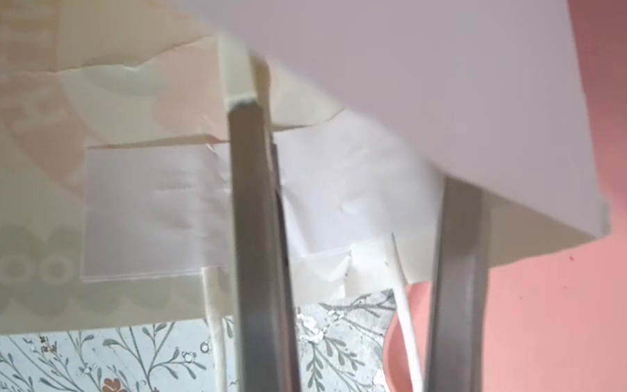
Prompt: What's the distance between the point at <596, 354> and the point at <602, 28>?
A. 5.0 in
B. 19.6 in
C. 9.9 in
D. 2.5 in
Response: A

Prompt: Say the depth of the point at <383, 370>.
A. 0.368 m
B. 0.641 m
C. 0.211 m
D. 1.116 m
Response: C

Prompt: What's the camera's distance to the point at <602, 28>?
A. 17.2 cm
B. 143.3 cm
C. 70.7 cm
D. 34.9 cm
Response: A

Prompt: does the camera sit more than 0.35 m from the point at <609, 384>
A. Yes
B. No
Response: B

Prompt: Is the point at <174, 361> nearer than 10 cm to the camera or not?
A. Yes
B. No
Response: B

